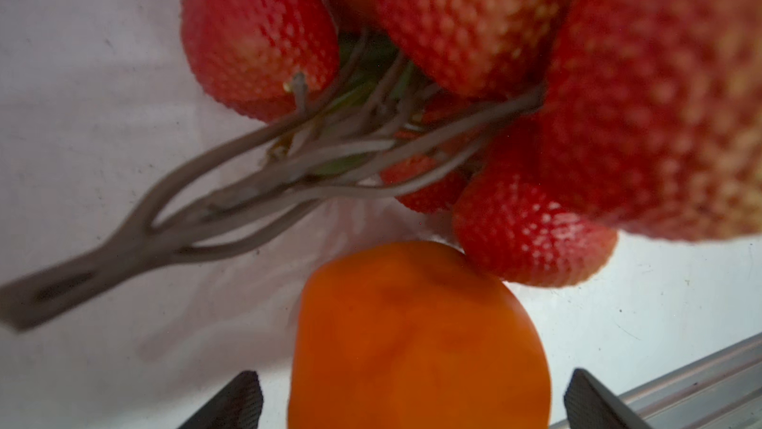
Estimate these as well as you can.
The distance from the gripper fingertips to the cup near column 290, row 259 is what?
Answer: Not visible
How much should the claw move across and up or down to aim at the lumpy orange fruit near column 418, row 375?
Answer: Right 3 millimeters / up 27 millimeters
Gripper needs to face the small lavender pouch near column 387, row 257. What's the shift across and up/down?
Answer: Not in view
